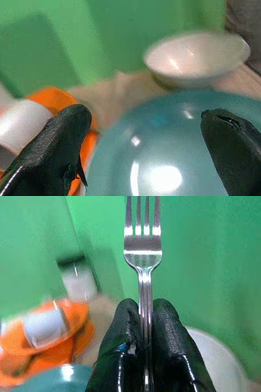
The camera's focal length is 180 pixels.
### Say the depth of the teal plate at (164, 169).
190 mm

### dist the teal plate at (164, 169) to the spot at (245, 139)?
139 mm

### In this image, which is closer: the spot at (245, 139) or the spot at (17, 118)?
the spot at (245, 139)

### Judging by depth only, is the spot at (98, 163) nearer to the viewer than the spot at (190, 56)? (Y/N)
Y

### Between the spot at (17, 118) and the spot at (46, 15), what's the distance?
211 mm

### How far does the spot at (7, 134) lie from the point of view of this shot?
205 mm

